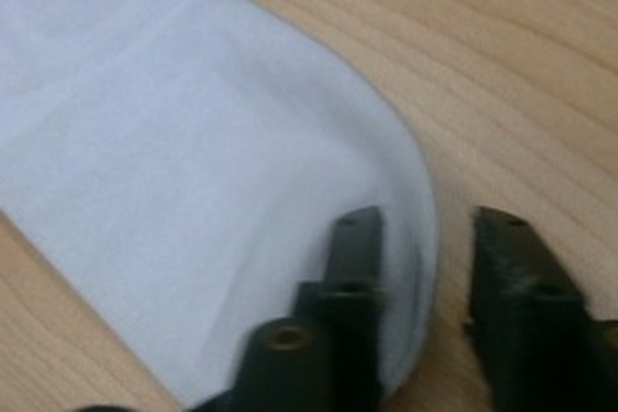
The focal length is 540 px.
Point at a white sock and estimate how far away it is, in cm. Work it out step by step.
Position in the image: (167, 135)
Opposite edges: (40, 248), (262, 10)
Size in the image = √((262 − 40)² + (248 − 10)²) = 325 px
Actual size ≈ 8.4 cm
Depth = focal length × actual size ÷ size in the image = 540 × 8.4 ÷ 325 = 14.0 cm
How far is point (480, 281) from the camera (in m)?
0.093
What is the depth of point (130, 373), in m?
0.120
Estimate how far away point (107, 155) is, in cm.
13.3
